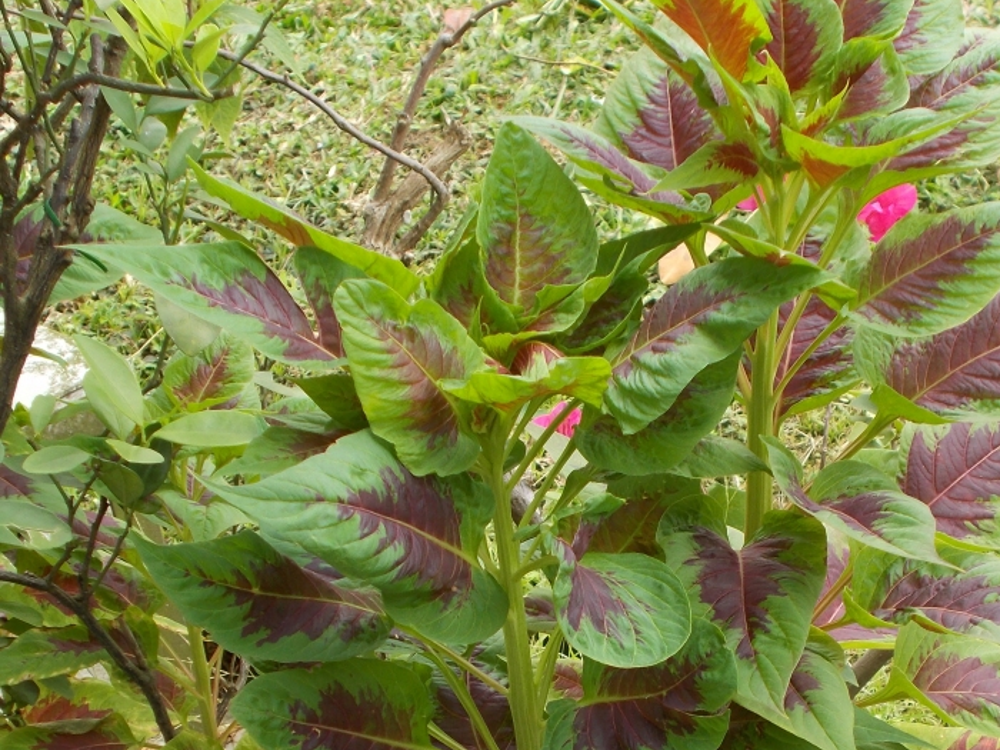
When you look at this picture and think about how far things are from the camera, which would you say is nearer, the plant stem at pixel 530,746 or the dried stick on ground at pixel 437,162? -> The plant stem
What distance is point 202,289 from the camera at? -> Roughly 0.816 metres
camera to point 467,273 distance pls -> Roughly 0.818 metres
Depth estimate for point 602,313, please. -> Roughly 0.824 metres
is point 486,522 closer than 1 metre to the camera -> Yep
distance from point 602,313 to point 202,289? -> Roughly 0.146 metres
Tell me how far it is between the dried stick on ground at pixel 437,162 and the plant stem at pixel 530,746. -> Roughly 0.621 metres
